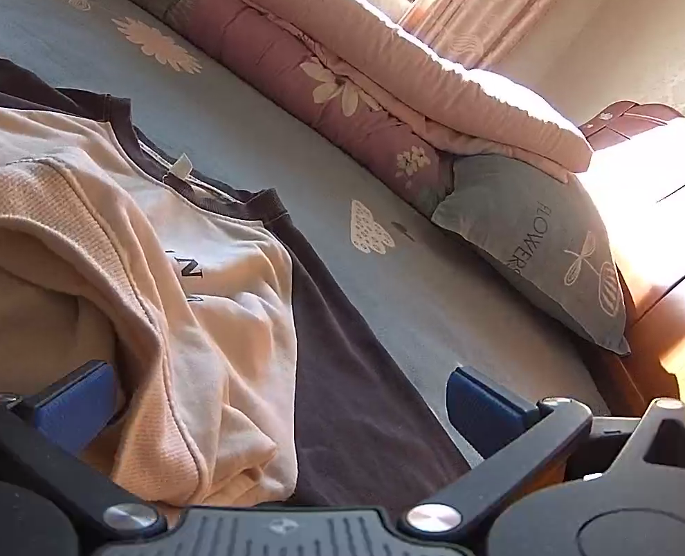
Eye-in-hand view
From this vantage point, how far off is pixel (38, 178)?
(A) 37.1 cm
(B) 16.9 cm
B
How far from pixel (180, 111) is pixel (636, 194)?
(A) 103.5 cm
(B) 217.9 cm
A
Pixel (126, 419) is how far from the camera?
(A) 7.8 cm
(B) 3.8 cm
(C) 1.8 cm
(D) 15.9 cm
D
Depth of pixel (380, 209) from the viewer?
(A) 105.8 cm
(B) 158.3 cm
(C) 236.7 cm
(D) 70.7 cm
D
